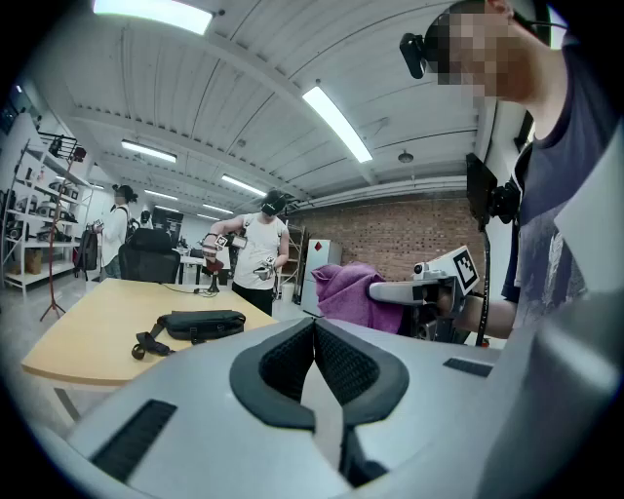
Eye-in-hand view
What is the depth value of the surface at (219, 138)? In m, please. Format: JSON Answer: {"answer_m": 2.0}
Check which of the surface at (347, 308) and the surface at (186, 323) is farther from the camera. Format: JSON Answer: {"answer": "surface at (186, 323)"}
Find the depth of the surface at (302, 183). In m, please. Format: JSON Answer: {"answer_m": 3.4}
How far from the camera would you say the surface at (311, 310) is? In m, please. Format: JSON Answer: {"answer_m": 2.8}
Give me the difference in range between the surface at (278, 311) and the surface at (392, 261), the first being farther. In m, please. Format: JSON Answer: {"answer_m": 0.4}
